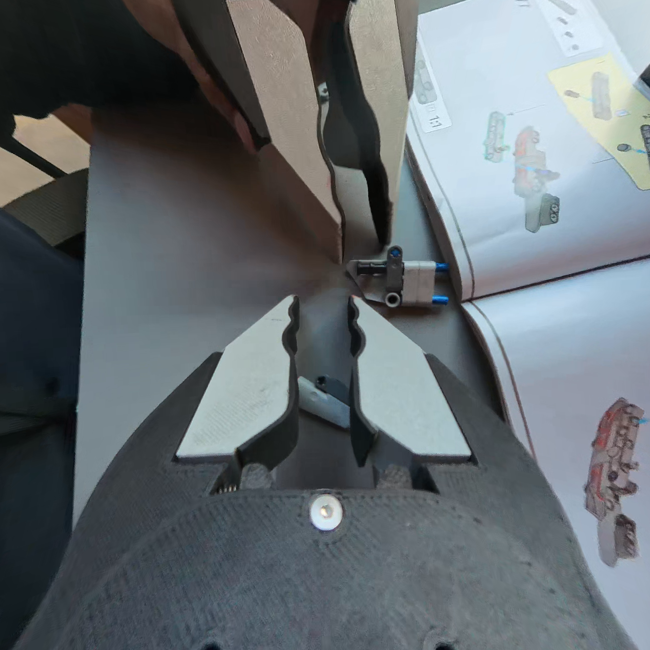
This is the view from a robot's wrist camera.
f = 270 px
**Question:** Say whether pixel (x=167, y=73) sits closer to the lens than pixel (x=446, y=243) does. Reply YES or NO.
**Answer:** NO

**Question:** Checking: how far is pixel (x=26, y=108) from my camera right now, in centimetres? Leave out the unit.
**Answer:** 20.3

**Question:** Tell me which of pixel (x=585, y=35) and pixel (x=341, y=90) sits nearer to the lens.
**Answer:** pixel (x=341, y=90)

**Question:** So how far is pixel (x=167, y=73) from pixel (x=341, y=90), in centimetres? Leave out the unit.
**Answer:** 15.2

**Question:** What is the depth value of pixel (x=280, y=288), in centimetres? Leave out the unit.
**Answer:** 16.5

